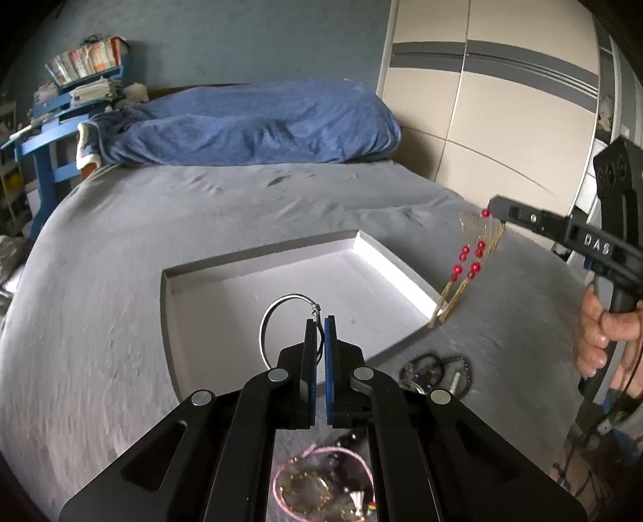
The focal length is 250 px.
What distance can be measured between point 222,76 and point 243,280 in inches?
63.55

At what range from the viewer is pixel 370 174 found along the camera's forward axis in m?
0.85

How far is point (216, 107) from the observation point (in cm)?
85.4

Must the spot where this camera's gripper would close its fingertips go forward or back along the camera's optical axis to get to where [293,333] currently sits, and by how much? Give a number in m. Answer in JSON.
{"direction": "forward", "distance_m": 0.123}

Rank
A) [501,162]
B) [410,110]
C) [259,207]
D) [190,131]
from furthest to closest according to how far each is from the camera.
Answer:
[410,110]
[501,162]
[190,131]
[259,207]

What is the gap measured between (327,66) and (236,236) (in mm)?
1746

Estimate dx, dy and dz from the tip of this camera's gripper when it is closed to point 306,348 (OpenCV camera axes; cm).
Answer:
(-0.6, -0.1, -3.4)

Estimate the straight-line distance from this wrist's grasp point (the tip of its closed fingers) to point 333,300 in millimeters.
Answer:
171

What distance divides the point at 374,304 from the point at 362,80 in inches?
79.20

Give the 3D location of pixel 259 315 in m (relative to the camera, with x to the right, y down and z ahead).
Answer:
(-0.069, 0.055, 0.267)

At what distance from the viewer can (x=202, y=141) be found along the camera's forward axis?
0.76 meters

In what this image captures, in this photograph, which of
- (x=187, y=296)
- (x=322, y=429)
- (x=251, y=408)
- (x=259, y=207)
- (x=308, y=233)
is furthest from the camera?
(x=259, y=207)

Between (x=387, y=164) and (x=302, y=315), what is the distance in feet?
3.12

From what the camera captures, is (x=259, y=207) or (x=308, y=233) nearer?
(x=308, y=233)

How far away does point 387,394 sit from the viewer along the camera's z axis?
0.221 feet

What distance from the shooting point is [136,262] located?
30.3cm

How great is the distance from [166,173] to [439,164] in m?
1.52

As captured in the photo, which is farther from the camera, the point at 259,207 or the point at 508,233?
the point at 508,233

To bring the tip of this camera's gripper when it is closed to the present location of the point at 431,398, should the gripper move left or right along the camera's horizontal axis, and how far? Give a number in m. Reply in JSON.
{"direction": "right", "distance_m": 0.035}

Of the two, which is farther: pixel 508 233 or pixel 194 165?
pixel 194 165

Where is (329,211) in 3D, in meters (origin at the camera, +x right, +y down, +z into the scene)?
(0.017, -0.115, 0.526)

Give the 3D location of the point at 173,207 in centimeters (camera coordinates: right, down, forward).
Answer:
(-32.1, -12.6, 45.9)

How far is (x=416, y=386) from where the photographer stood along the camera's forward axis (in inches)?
8.22

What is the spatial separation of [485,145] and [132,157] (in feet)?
5.52

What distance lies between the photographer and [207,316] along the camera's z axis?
0.822 ft

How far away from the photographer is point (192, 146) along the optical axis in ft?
2.46
